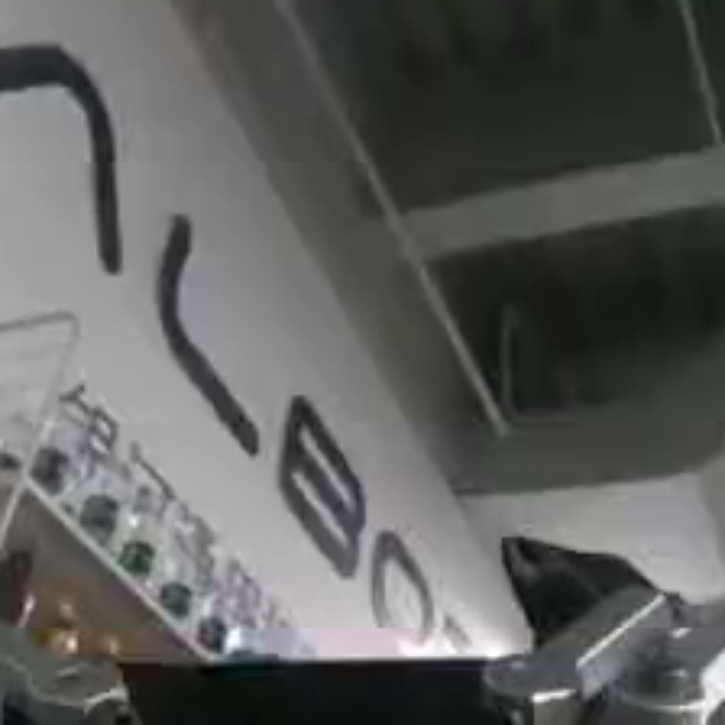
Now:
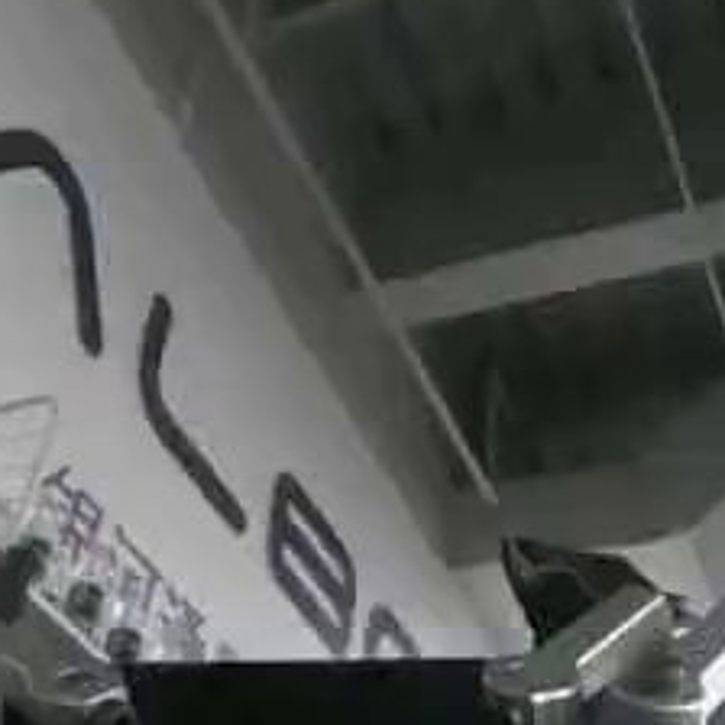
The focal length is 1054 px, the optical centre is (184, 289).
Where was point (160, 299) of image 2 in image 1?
[180, 220]
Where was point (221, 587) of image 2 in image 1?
[233, 507]
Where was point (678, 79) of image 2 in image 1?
[714, 13]
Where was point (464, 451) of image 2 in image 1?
[478, 383]
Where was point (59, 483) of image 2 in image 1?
[77, 400]
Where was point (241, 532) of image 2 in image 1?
[253, 454]
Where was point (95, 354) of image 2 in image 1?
[114, 272]
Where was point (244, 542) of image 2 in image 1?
[256, 463]
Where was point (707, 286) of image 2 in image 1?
out of view
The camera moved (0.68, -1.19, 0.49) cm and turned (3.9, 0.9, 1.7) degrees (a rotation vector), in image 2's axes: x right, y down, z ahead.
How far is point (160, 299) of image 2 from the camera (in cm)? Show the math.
In image 1: (180, 220)
Lens distortion: small
With the camera's turn undone = (180, 220) rotated by (-3.9, -0.9, -1.7) degrees = (162, 292)
Shift in y = 292 - 299 = -7 px, too small to triangulate
Estimated depth ≈ 224.0 cm
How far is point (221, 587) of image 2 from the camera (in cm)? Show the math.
In image 1: (233, 507)
Lens distortion: small
With the camera's turn undone = (233, 507) rotated by (-3.9, -0.9, -1.7) degrees = (225, 581)
Shift in y = 581 - 587 = -6 px, too small to triangulate
Estimated depth ≈ 215.9 cm
